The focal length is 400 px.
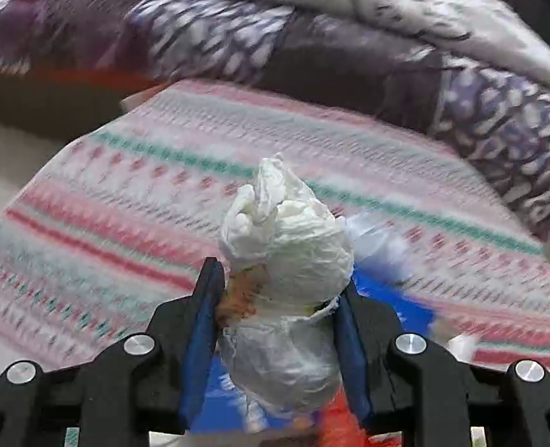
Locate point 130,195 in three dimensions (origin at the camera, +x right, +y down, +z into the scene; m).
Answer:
(-0.152, -0.027, 0.401)

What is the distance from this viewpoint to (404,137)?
1.737 feet

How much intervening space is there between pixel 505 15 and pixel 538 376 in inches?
39.98

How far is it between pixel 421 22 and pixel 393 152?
25.1 centimetres

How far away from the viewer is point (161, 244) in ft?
1.198

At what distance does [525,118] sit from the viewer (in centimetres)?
51.0

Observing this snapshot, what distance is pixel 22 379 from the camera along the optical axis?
2.56 inches

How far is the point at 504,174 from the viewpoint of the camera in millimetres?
545

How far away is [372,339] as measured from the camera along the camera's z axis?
0.087 metres

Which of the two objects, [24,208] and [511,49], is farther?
[511,49]

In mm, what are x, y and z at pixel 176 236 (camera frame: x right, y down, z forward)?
(-93, 13, 374)

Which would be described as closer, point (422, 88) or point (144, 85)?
point (422, 88)

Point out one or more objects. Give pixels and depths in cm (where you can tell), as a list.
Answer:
- patterned rug (129, 222): 37.7 cm
- blue carton (244, 403)
- purple quilt (219, 33): 56.8 cm

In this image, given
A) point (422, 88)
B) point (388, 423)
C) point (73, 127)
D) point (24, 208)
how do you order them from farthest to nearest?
point (73, 127) → point (422, 88) → point (24, 208) → point (388, 423)

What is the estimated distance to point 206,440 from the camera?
220 millimetres

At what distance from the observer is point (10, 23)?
2.068 feet

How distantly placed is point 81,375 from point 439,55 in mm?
624

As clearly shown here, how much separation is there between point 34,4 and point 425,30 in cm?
76.6
